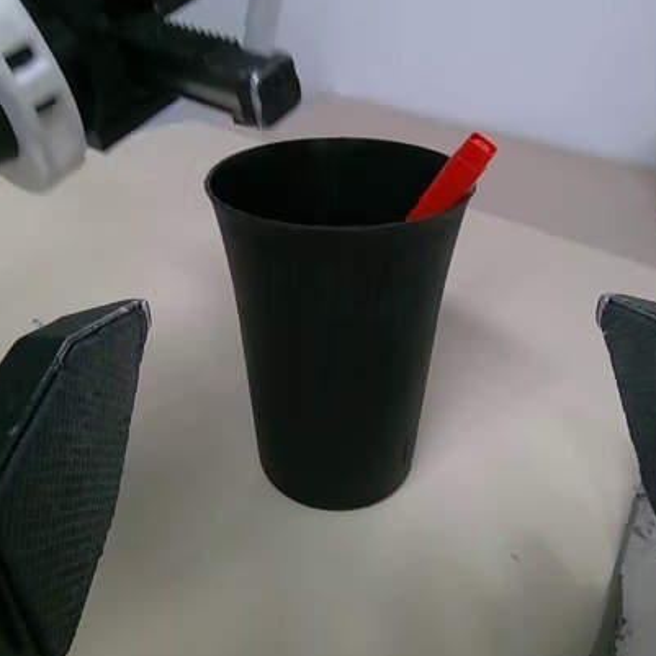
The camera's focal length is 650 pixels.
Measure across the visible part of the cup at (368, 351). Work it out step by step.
Physical size ≈ 12.6 cm
Edges: (326, 139), (396, 488)
Size in the image = √((396 - 326)² + (488 - 139)²) = 356 px
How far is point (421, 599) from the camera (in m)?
0.20
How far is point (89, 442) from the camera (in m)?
0.08
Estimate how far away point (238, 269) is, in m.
0.19
